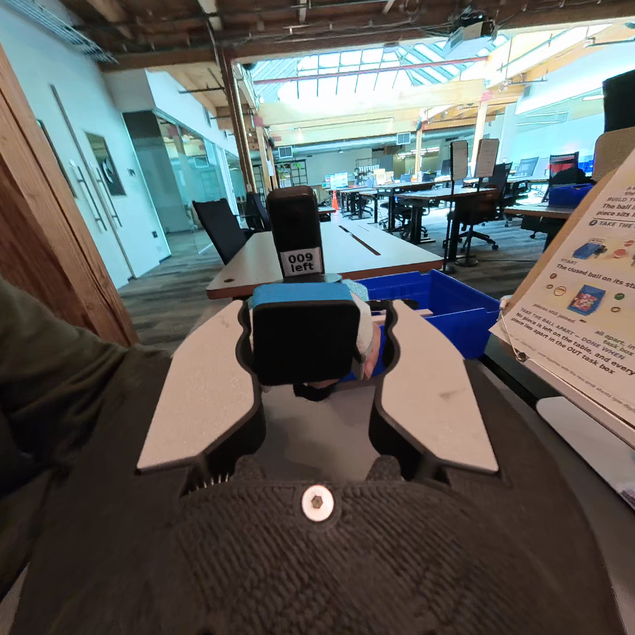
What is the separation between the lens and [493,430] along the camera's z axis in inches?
2.64

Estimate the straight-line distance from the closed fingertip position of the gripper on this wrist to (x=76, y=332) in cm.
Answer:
37.3

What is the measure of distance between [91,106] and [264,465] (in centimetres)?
544.8

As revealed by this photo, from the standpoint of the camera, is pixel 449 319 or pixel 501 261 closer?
pixel 449 319

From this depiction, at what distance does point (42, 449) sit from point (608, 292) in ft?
2.034

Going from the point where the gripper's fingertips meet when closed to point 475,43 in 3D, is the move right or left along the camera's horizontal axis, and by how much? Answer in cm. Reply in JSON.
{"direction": "right", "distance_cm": 227.6}

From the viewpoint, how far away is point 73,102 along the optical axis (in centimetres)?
334.8

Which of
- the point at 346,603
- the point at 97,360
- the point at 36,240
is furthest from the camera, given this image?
the point at 36,240

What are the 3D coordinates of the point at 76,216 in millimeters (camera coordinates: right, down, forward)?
(-694, -291, 766)

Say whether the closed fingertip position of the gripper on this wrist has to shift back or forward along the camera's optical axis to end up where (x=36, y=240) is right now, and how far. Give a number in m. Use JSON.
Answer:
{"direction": "forward", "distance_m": 0.518}

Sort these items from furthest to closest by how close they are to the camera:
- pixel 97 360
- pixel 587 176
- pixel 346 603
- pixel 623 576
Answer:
1. pixel 587 176
2. pixel 97 360
3. pixel 623 576
4. pixel 346 603

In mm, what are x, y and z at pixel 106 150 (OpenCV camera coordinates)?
(-3046, -2406, 3842)

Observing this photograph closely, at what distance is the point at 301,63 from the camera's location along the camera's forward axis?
4821 millimetres

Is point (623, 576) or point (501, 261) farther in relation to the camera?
point (501, 261)

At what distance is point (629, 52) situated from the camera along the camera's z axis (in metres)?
4.162

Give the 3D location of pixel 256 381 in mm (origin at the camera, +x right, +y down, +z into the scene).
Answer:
(-18, 19, 80)

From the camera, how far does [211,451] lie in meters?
0.062

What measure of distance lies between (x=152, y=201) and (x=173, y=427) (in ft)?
19.992

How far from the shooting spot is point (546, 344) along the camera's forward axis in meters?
0.278

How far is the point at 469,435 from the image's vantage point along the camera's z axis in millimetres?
66

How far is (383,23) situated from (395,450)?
586.7 centimetres

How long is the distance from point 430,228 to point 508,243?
1412 mm

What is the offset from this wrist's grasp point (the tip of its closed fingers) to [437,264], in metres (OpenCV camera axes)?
(0.379, -0.160, 0.696)

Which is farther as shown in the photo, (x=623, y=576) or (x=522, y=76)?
(x=522, y=76)

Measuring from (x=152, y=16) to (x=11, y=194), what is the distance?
5.189 m

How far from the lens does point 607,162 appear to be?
1.372 meters

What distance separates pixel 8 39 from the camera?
2626 millimetres
